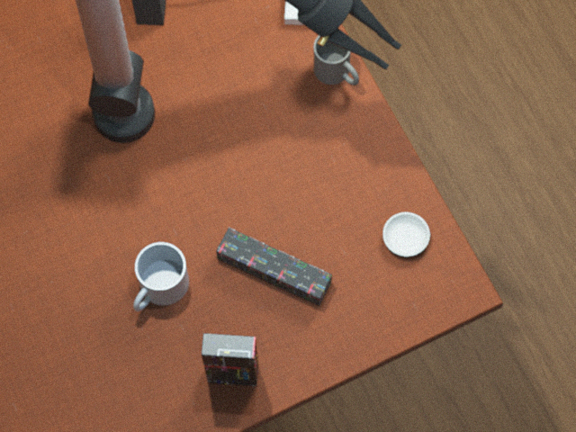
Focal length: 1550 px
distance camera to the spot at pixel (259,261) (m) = 2.66
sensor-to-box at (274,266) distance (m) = 2.65
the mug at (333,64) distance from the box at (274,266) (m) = 0.38
